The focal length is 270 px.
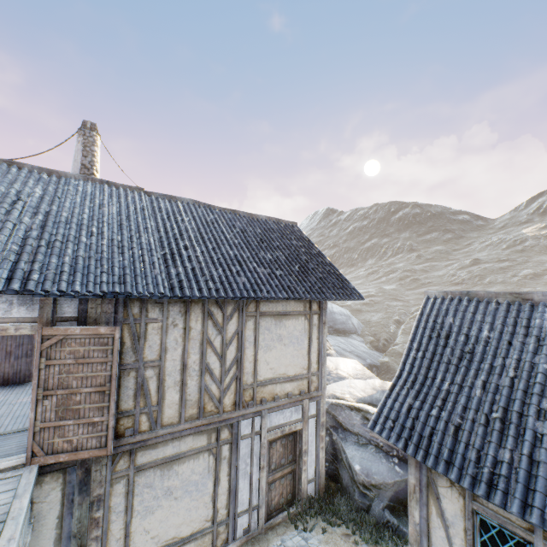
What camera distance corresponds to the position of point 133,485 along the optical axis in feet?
17.4

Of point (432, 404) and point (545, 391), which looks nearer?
point (545, 391)

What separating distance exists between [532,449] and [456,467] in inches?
43.4

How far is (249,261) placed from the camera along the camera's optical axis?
7508 millimetres

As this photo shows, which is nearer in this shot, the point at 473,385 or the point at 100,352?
the point at 100,352

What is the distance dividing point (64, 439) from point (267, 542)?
5324 millimetres

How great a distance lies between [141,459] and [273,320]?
404cm

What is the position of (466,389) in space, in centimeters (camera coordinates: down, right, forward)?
(221, 367, 521)

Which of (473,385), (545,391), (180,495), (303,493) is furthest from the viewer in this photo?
(303,493)

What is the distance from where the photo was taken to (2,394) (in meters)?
7.49

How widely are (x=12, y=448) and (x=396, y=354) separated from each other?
32912mm

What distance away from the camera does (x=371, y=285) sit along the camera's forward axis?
6519 centimetres

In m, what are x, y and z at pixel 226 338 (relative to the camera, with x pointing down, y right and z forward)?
(1.55, -1.13, 6.50)

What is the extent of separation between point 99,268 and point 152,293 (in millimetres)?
1052

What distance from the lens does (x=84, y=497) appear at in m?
4.83

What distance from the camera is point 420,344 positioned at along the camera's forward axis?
257 inches

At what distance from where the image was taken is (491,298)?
6.16 metres

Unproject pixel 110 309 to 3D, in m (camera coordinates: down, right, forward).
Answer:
(0.69, -3.10, 5.20)

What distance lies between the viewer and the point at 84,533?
4.80 metres

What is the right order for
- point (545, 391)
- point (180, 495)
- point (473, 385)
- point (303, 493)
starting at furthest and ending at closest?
point (303, 493) > point (180, 495) > point (473, 385) > point (545, 391)

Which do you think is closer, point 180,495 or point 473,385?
point 473,385

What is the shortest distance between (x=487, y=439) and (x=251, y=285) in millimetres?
5171

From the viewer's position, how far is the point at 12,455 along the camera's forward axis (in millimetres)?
4883
